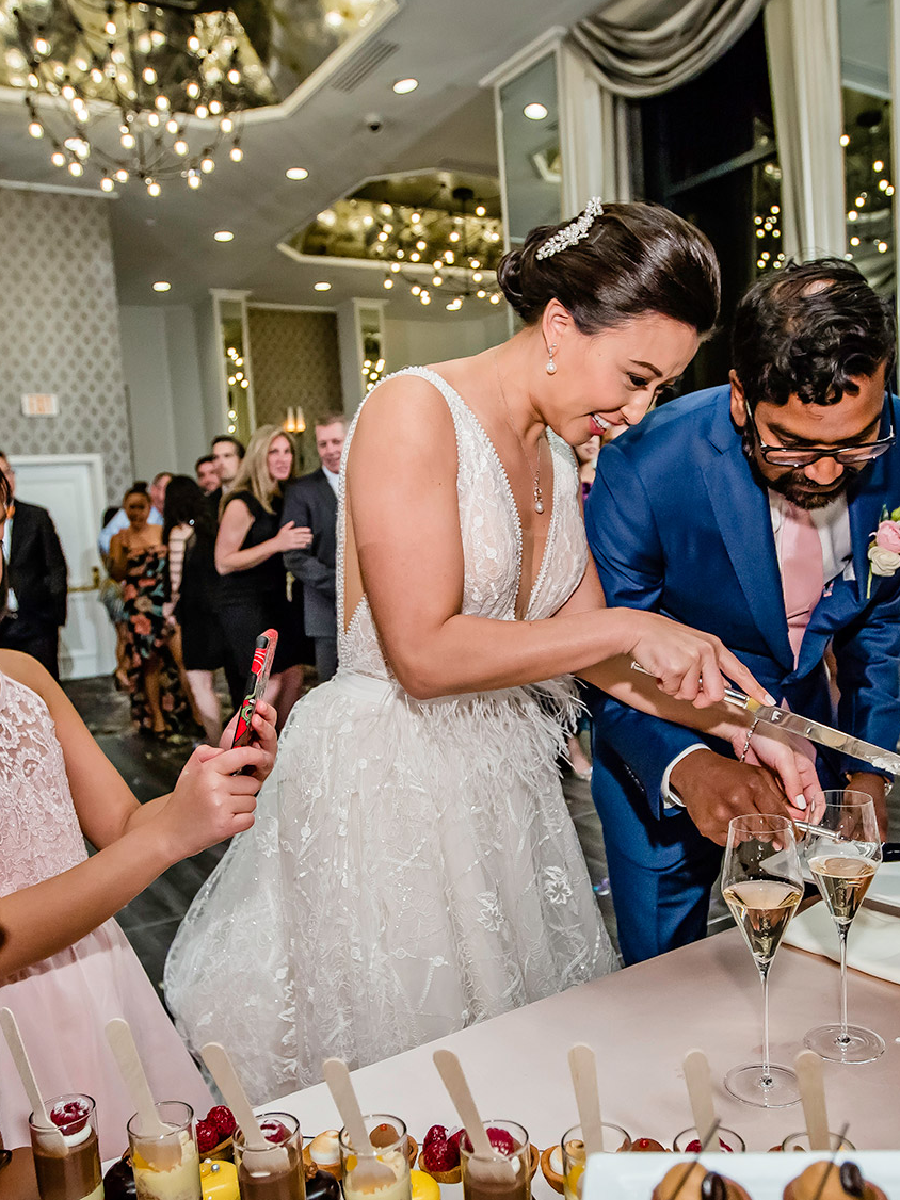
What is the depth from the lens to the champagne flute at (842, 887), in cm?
132.1
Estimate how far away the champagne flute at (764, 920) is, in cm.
126.6
